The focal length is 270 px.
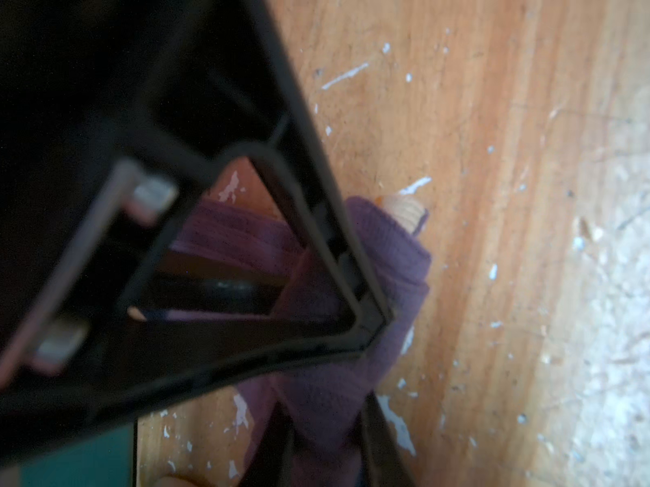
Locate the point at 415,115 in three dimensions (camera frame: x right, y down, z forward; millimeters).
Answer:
(32, -43, 96)

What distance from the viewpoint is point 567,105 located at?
77mm

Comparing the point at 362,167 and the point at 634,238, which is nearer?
the point at 634,238

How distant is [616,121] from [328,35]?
0.325 feet

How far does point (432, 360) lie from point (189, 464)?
159 millimetres

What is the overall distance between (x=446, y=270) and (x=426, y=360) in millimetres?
31

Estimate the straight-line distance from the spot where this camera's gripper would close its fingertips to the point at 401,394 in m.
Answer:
0.031

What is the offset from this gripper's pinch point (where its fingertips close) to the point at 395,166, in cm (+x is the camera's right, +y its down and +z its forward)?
(2.8, -7.5, 0.4)

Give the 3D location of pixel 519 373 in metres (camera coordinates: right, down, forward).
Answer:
(0.059, 0.037, 0.086)

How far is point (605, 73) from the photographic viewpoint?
73 mm

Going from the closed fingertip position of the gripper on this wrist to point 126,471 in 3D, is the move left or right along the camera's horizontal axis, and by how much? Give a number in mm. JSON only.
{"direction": "left", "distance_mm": 129}

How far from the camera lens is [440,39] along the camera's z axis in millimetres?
91

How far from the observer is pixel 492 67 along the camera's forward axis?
8.5 cm

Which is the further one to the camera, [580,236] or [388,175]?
[388,175]

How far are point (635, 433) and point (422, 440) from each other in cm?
5.7

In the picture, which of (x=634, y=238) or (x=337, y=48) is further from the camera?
(x=337, y=48)

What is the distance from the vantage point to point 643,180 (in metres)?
0.071

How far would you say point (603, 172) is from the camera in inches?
2.93

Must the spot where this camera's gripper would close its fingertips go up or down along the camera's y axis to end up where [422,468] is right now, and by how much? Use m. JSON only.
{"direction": "down", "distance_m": 0.027}

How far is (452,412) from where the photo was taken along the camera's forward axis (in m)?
0.095

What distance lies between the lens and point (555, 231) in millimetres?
80

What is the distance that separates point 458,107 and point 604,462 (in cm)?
10.4

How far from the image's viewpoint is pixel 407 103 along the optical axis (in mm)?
97

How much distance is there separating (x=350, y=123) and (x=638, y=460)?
127mm

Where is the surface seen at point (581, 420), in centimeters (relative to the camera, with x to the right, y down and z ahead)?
(7.2, 4.7, 7.9)
